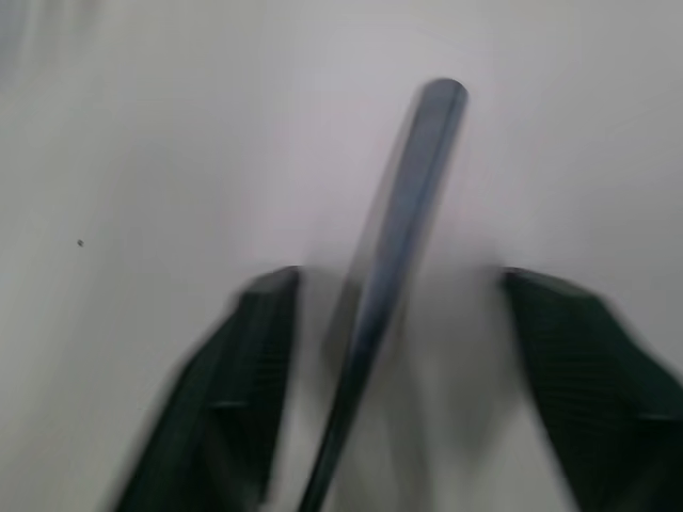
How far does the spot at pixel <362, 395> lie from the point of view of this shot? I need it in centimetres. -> 9.3 centimetres
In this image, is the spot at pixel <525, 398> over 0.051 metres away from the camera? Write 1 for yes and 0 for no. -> 1
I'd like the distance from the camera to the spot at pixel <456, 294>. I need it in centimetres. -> 10.1 centimetres
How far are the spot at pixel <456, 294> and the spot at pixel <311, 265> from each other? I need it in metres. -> 0.036 metres
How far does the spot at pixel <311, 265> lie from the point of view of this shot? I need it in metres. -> 0.107 metres
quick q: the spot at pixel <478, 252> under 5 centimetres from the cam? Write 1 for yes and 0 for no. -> 0
